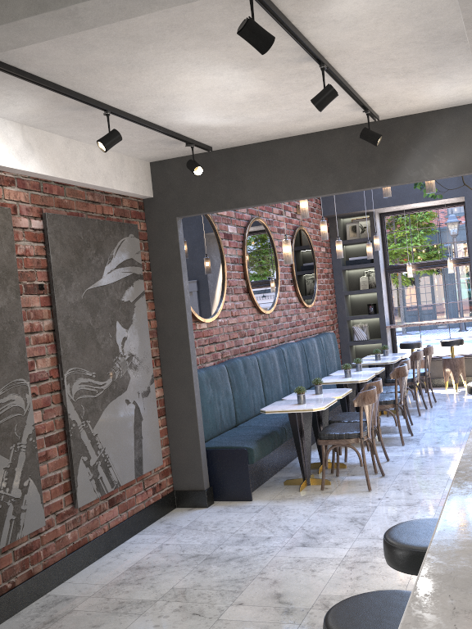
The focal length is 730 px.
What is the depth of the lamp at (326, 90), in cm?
397.6
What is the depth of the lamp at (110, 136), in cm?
444.5
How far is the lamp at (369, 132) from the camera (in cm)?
509.2
